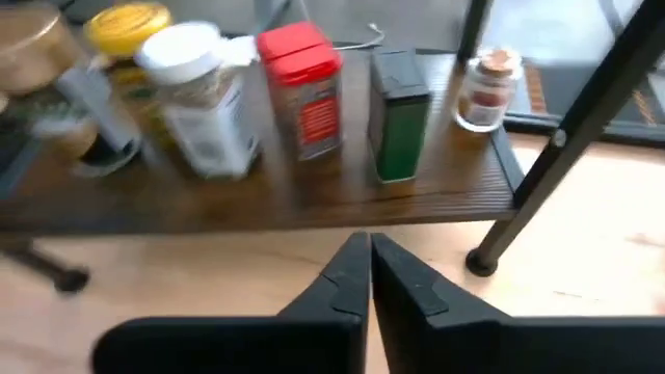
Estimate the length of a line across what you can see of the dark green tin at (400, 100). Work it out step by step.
True size ≈ 9.6 cm
Endpoints: (397, 181), (402, 49)
Size in pixels = √((402 − 397)² + (181 − 49)²) = 132 px
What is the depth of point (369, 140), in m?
0.288
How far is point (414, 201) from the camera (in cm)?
25.2
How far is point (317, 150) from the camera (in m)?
0.281
